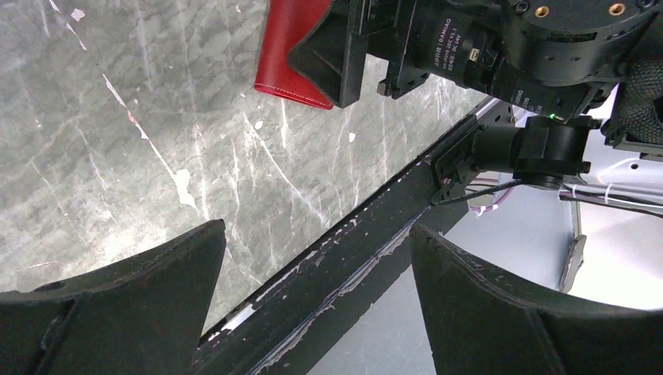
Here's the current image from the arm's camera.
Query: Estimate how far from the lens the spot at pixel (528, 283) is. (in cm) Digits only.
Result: 8.4
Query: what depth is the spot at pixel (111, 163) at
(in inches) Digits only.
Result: 9.5
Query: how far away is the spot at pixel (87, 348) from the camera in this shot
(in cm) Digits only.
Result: 6.6
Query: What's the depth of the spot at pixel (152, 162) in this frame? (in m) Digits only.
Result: 0.257
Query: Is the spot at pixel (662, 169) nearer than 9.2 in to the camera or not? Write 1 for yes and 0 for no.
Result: 0
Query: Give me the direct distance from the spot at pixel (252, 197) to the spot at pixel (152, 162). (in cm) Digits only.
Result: 8.8
